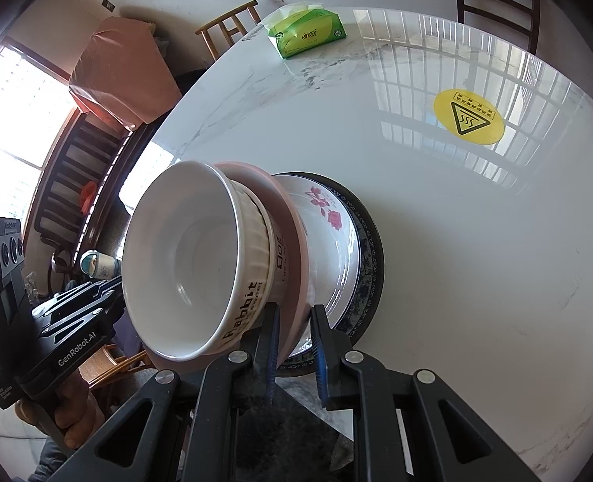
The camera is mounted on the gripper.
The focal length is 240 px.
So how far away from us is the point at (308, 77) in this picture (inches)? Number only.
12.4
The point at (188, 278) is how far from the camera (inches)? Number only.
6.5
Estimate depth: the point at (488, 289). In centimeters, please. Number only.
15.9
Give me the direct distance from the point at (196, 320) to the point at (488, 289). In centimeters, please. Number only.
24.2
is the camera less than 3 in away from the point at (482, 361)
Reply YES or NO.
NO
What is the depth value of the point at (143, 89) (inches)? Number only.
53.5
